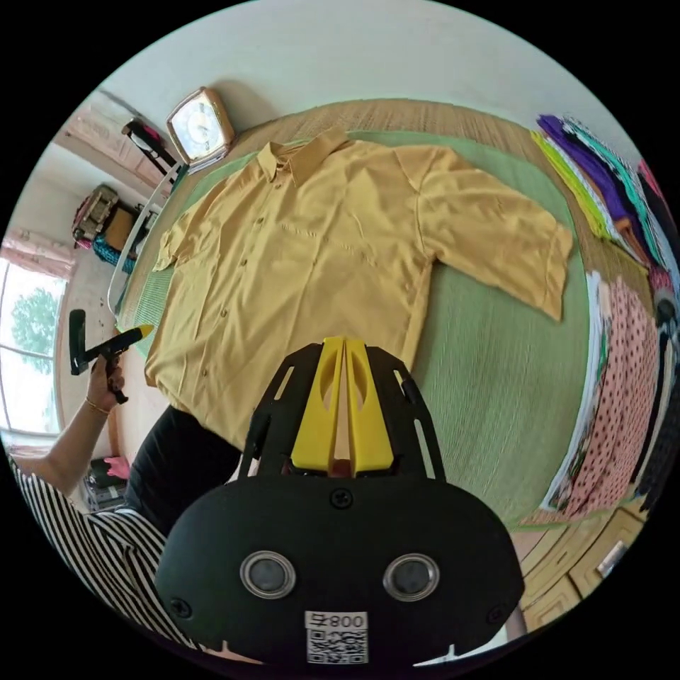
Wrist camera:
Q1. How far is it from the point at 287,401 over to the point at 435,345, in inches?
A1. 7.5

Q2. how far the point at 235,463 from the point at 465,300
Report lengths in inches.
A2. 20.1

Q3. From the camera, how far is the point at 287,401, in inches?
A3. 3.1

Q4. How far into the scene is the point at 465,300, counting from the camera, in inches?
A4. 8.2

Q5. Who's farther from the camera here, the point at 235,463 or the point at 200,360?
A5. point at 235,463

